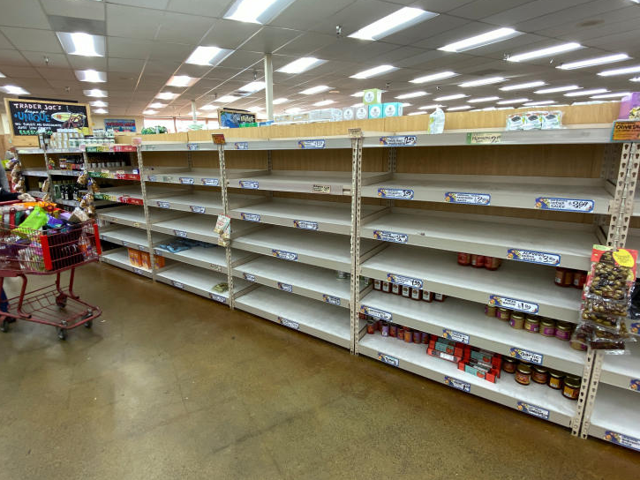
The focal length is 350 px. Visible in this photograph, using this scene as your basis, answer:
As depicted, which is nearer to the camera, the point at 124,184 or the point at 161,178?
the point at 161,178

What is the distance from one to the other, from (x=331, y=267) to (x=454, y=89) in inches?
443

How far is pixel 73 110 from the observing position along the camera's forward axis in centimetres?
584

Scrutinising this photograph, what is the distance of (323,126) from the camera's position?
2.54 metres

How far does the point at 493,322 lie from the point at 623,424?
0.73m

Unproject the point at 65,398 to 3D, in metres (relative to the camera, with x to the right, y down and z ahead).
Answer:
(-1.69, 1.05, 2.15)

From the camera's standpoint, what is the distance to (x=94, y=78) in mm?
8329

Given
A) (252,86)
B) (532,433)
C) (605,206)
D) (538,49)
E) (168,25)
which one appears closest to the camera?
(605,206)

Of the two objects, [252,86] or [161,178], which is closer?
[161,178]

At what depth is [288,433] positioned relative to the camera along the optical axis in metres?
1.93

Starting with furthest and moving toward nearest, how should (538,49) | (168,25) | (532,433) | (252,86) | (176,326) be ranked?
(252,86)
(538,49)
(168,25)
(176,326)
(532,433)

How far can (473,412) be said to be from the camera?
214 centimetres

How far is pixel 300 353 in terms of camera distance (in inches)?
107

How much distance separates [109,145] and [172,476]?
3.85 meters

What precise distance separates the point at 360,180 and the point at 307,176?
102 centimetres

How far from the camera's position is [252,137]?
2.94 metres

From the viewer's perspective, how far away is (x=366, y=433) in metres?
1.95

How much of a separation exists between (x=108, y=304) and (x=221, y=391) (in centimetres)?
204

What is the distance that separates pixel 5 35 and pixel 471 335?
767cm

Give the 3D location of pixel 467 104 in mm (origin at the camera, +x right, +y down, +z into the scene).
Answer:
(6277, -5854, 15516)

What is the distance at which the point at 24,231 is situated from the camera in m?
2.53

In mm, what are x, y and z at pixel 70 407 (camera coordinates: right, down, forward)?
(-1599, 1067, 2074)

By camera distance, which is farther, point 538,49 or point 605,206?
point 538,49
